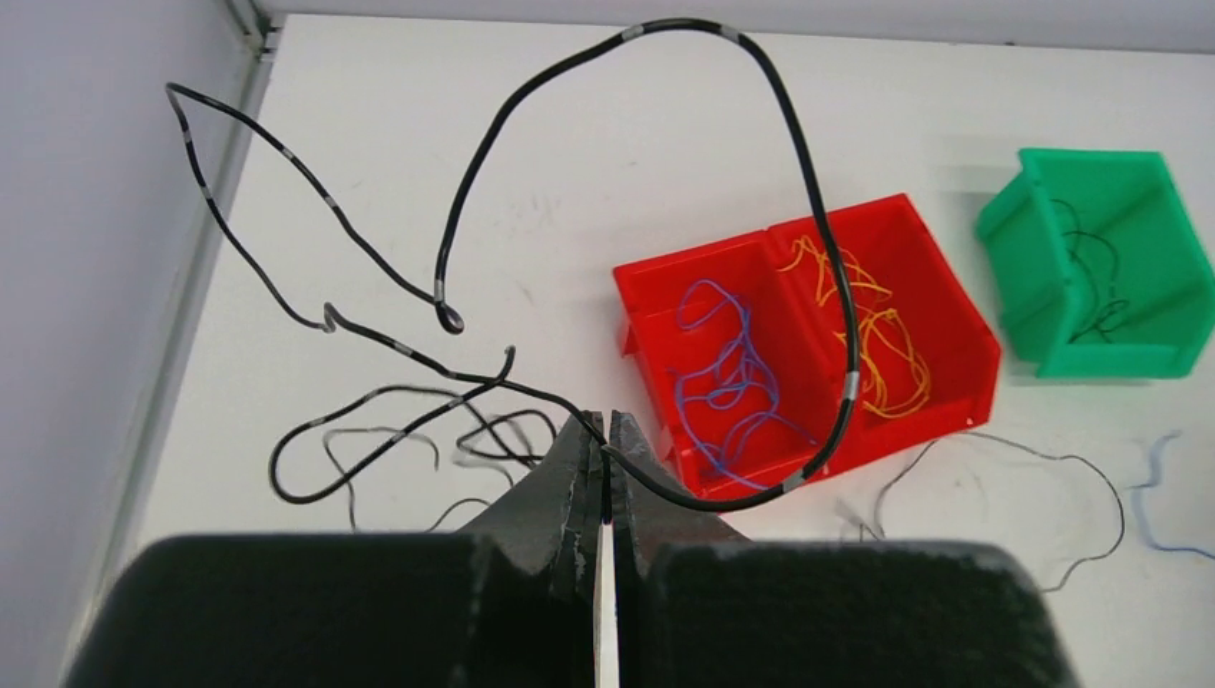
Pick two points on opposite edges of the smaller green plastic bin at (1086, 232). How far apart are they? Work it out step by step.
Real span: about 18.6 cm
Edges: (1096, 151), (1096, 377)
Span in pixels = 377 - 151 = 226 px
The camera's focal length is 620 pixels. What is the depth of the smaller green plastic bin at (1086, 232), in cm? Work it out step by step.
Distance from the camera = focal length * real span / span in pixels = 620 * 18.6 / 226 = 51.0 cm
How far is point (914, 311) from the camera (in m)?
0.490
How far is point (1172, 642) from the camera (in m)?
0.431
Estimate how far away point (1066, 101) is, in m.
0.633
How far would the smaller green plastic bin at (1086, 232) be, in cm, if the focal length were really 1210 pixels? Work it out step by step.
Distance from the camera = focal length * real span / span in pixels = 1210 * 18.6 / 226 = 99.6 cm
